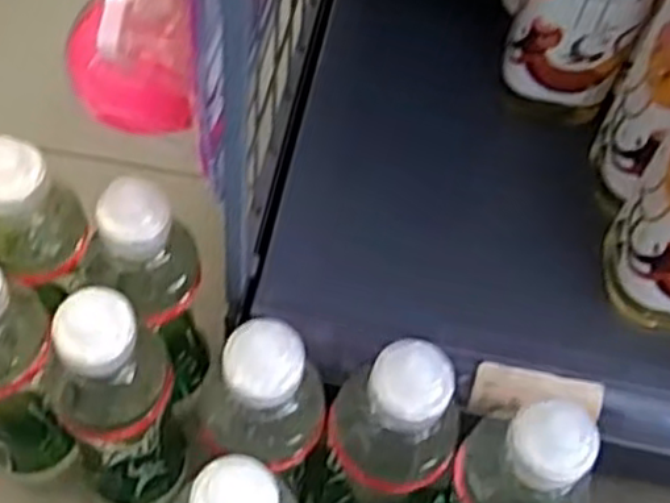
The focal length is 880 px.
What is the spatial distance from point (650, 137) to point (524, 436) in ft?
0.620

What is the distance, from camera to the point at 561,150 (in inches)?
24.00

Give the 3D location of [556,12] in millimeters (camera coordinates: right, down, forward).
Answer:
(134, -146, 532)

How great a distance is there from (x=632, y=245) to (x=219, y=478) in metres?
0.263

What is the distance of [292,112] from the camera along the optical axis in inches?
23.62

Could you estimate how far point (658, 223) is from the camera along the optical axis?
1.548ft

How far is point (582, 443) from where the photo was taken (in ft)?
1.398

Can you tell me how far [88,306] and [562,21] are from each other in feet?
1.066

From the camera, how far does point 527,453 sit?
437 mm

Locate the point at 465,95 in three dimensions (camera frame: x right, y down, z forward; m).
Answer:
(0.094, -0.113, 0.632)

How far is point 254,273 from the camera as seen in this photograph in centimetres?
53.5

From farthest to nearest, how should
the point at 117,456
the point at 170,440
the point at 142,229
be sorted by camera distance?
the point at 170,440 > the point at 117,456 > the point at 142,229

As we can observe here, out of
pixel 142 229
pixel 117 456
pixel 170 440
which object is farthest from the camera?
pixel 170 440

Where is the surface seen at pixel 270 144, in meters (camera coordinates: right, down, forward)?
(-0.044, -0.072, 0.588)

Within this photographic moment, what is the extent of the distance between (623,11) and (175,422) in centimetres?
38.2

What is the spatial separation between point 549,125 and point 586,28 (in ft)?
0.311

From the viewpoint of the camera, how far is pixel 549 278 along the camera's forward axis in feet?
2.016

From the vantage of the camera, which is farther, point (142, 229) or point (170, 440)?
point (170, 440)

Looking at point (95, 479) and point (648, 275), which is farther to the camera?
point (95, 479)

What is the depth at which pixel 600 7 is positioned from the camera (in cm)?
51.8

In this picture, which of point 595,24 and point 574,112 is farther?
point 574,112

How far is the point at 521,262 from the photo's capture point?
2.049ft

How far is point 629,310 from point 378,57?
24.7 cm
